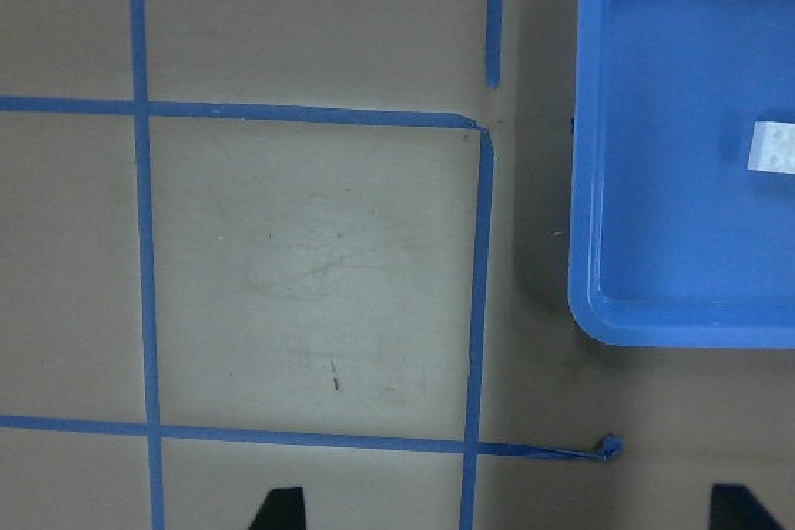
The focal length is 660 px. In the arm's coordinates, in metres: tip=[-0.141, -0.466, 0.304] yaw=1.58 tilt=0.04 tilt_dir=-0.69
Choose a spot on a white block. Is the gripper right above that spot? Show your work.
White block: at (784, 146)
Where the gripper would land: (490, 274)
Error right in the picture ≈ 0.192 m
Error up in the picture ≈ 0.084 m
Picture right, in the arm's axes = (cos(yaw), sin(yaw)) = (cos(1.58), sin(1.58)) = (-0.009, 1.000)
Picture up, in the arm's axes = (-sin(yaw), cos(yaw)) = (-1.000, -0.009)
Move = error right · picture right + error up · picture up = 0.192 · (-0.009, 1.000) + 0.084 · (-1.000, -0.009) = (-0.086, 0.191) m
New position = tip + move = (-0.141, -0.466) + (-0.086, 0.191) = (-0.227, -0.275) m
Length of the move = √((-0.086)² + 0.191²) = 0.209 m
Lined up (within 0.02 m)? 0.209 ≥ 0.02, so no
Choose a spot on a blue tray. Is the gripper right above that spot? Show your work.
Blue tray: at (720, 26)
Where the gripper would land: (490, 274)
Error right in the picture ≈ 0.155 m
Error up in the picture ≈ 0.164 m
Picture right, in the arm's axes = (cos(yaw), sin(yaw)) = (cos(1.58), sin(1.58)) = (-0.009, 1.000)
Picture up, in the arm's axes = (-sin(yaw), cos(yaw)) = (-1.000, -0.009)
Move = error right · picture right + error up · picture up = 0.155 · (-0.009, 1.000) + 0.164 · (-1.000, -0.009) = (-0.165, 0.154) m
New position = tip + move = (-0.141, -0.466) + (-0.165, 0.154) = (-0.306, -0.312) m
Length of the move = √((-0.165)² + 0.154²) = 0.226 m
Lined up (within 0.02 m)? 0.226 ≥ 0.02, so no
